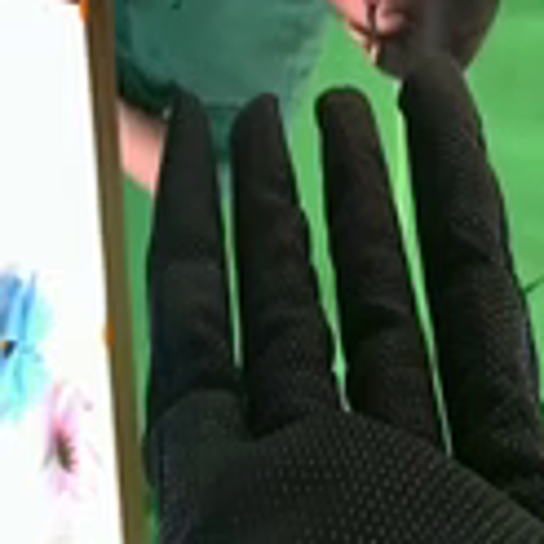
Out of point [42, 227] and point [86, 298], which one is the farther away?
Answer:
Point [86, 298]
I'm trying to figure out if the blue flower or point [95, 320] is closer to the camera. Which? (Use "N/A" if it's out of view.)
Answer:
The blue flower
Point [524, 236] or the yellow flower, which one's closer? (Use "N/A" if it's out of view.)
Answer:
N/A
Does point [506, 165] appear deeper in the image than point [99, 99]? (yes/no)
Answer:
Yes
Find the pink flower and give the pixel. (Use "N/A" if it's out of view.)
Answer:
[68, 440]
